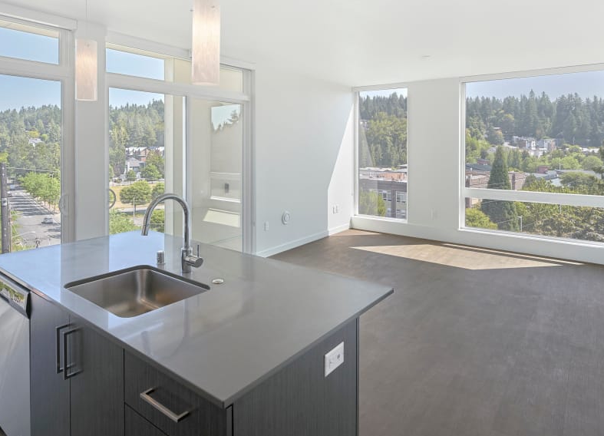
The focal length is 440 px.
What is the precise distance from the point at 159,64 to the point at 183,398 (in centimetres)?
403

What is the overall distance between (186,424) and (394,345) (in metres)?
2.35

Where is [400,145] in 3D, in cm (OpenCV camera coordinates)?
(164, -121, 743)

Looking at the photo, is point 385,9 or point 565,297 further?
point 565,297

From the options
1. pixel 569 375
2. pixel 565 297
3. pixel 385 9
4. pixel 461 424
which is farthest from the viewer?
pixel 565 297

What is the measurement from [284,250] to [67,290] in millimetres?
4570

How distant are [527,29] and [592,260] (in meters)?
3.21

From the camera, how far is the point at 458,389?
263 cm

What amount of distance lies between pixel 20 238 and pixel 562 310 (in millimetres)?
4631

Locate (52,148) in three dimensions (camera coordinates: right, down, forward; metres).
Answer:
(-2.06, -0.57, 3.62)

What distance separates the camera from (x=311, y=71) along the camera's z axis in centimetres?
615

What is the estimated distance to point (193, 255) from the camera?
2.22m

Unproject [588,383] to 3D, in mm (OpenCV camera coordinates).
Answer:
(1743, 1008, 2705)

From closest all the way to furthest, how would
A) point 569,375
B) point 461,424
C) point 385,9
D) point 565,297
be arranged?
point 461,424, point 569,375, point 385,9, point 565,297

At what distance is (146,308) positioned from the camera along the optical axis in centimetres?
201

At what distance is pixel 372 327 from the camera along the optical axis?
3.56 meters

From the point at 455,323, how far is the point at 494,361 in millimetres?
684

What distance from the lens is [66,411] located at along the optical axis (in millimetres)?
1589

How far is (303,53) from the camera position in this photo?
500 centimetres

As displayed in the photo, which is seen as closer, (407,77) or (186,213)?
(186,213)

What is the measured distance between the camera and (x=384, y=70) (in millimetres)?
6107

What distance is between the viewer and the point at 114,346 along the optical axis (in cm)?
137

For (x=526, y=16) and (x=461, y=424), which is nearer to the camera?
(x=461, y=424)
